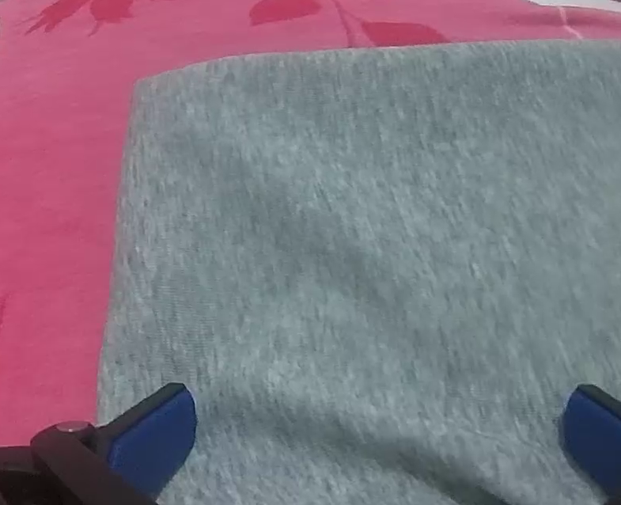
Input: I want the one farther from the camera, the spot at (198, 342) or the spot at (562, 100).
(A) the spot at (562, 100) (B) the spot at (198, 342)
Output: A
Input: Relative to the camera, is the spot at (429, 283) farther off than the spot at (366, 62)?
(A) Yes (B) No
Output: B
Input: Depth reading at the spot at (186, 302)?
(A) 0.167 m (B) 0.046 m (C) 0.087 m
Output: A
Input: Between the spot at (562, 100) and the spot at (366, 62), what's the distance?
(A) 0.050 m (B) 0.076 m
Output: B
Input: Tell me how far it is between the spot at (186, 302) and the spot at (268, 214).
(A) 0.017 m (B) 0.008 m (C) 0.079 m (D) 0.037 m
Output: D
